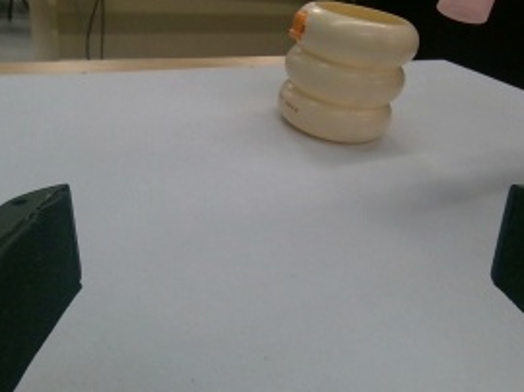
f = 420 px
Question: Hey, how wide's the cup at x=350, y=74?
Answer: Approximately 10.0 cm

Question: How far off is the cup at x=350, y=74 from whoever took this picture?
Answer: Approximately 32.9 cm

